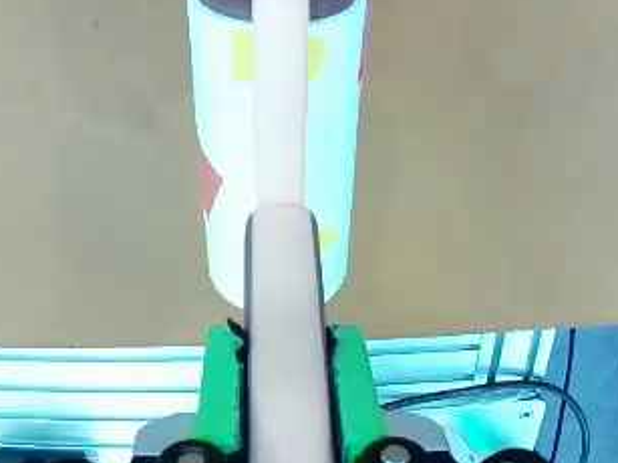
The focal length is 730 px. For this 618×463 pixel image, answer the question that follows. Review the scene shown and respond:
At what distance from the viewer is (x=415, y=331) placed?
1.249ft

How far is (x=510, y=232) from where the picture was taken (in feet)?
1.166

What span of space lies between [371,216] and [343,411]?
231 mm

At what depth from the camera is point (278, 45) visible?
0.498 feet

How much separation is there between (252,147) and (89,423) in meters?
0.415

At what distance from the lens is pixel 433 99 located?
12.51 inches

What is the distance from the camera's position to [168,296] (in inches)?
14.21

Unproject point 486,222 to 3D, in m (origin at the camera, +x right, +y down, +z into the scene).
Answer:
(0.087, -0.004, 0.352)

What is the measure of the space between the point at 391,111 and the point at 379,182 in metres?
0.035

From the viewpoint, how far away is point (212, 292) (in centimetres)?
36.0

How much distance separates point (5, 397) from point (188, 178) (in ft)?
0.959

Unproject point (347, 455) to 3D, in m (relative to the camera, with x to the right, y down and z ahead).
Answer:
(0.006, 0.036, 0.112)

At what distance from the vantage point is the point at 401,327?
0.379m

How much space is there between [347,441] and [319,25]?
0.309 ft

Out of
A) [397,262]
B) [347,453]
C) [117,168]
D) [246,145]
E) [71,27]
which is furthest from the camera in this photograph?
[397,262]

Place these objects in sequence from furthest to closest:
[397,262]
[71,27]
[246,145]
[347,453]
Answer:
[397,262], [71,27], [246,145], [347,453]

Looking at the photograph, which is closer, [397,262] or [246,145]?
[246,145]

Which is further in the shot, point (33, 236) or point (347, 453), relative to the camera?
point (33, 236)

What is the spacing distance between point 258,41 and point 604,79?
224 mm

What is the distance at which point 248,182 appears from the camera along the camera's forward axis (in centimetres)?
18.3

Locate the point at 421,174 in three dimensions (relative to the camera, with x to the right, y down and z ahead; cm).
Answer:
(5.2, -2.6, 33.6)

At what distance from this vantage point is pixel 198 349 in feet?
1.622

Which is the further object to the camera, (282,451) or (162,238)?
(162,238)
